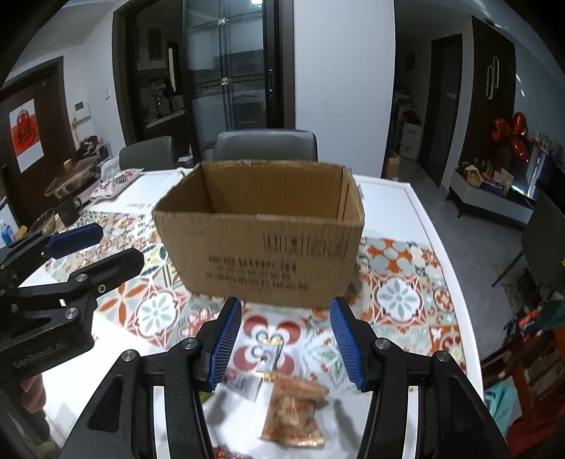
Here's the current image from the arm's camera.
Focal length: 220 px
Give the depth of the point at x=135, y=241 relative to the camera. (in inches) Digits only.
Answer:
16.3
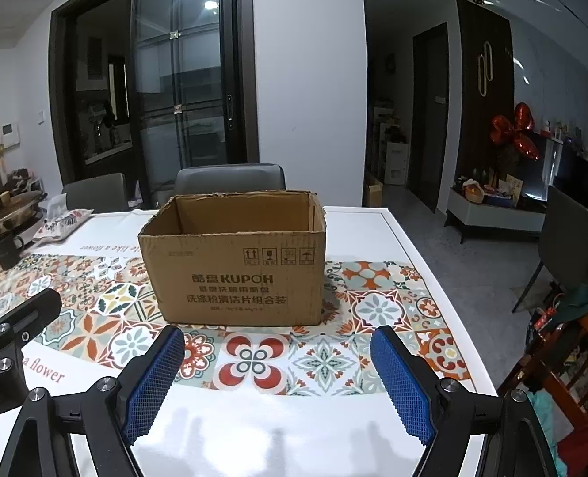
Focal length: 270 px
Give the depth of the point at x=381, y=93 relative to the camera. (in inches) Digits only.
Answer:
147.2
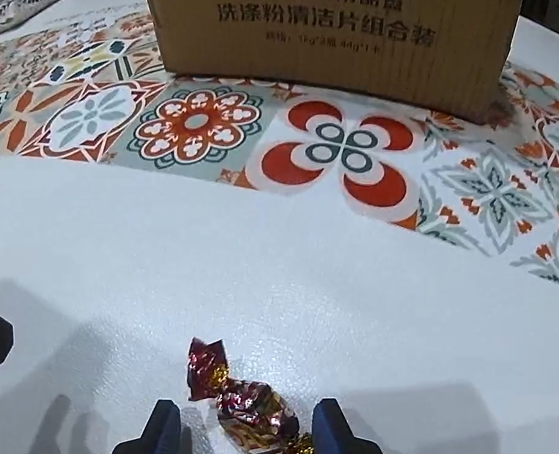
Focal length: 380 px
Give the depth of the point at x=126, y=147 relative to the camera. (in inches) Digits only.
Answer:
8.6
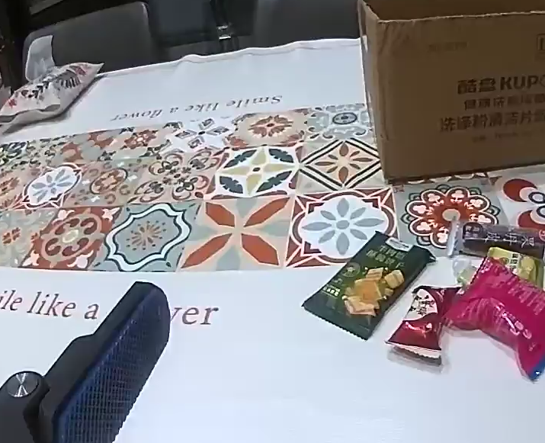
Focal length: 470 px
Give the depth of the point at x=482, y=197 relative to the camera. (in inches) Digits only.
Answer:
14.9
